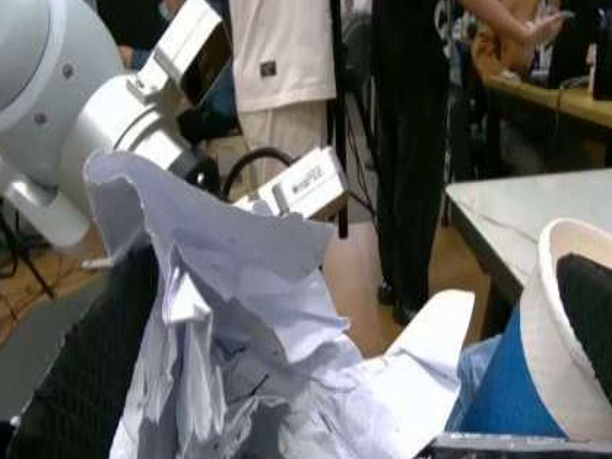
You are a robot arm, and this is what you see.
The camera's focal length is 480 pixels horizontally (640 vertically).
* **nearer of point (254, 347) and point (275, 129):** point (254, 347)
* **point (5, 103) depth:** 26.2 centimetres
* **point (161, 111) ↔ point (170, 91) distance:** 1.3 centimetres
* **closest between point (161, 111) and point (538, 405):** point (538, 405)
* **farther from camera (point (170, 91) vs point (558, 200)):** point (558, 200)
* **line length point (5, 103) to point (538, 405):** 28.1 centimetres
